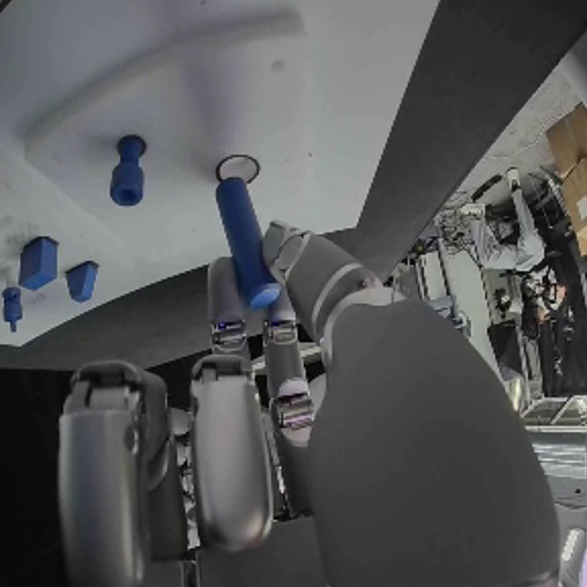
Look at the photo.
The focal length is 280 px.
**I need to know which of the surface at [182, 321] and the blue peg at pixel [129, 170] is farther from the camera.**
the surface at [182, 321]

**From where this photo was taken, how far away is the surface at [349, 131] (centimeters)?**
13.5 cm

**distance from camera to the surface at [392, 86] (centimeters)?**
11.2 cm

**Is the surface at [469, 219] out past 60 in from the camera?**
yes

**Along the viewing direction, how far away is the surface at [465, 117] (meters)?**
0.133 m

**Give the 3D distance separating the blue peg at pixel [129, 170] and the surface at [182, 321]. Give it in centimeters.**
29.7 cm

